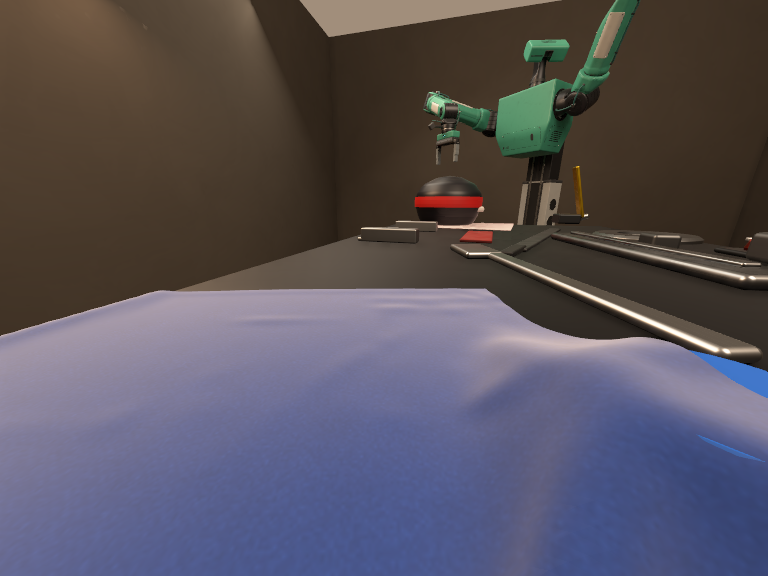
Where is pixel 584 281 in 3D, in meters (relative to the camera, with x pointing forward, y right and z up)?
(0.360, 0.260, 0.008)

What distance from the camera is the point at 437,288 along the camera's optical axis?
0.329 metres

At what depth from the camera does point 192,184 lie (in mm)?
1462

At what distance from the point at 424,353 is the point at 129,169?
1.588 meters

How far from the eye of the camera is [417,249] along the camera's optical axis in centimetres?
60.9

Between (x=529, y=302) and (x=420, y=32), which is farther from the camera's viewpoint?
(x=420, y=32)

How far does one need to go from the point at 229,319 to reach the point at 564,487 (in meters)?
0.244

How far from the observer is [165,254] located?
1.355 meters

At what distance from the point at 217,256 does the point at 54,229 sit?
0.694 m

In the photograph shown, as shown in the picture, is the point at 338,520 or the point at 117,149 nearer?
the point at 338,520

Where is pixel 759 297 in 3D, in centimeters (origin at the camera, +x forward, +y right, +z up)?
(30.0, 40.5, -1.0)

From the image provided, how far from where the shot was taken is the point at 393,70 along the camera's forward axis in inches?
104.27

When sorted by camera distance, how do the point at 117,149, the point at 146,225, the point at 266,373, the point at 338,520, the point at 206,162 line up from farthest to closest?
1. the point at 206,162
2. the point at 146,225
3. the point at 117,149
4. the point at 266,373
5. the point at 338,520

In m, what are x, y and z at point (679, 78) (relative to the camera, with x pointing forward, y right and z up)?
(2.165, 2.300, 1.631)

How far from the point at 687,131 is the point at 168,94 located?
359.7 centimetres

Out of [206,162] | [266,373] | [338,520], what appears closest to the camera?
[338,520]

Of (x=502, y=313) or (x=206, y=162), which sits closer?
(x=502, y=313)

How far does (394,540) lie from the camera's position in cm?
8.2

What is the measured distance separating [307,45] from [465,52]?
137.9cm

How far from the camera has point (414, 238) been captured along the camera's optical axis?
0.691m

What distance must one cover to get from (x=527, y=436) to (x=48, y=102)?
5.260 ft

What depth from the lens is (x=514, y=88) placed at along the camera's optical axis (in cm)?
244.8

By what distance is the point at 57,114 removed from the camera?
962mm
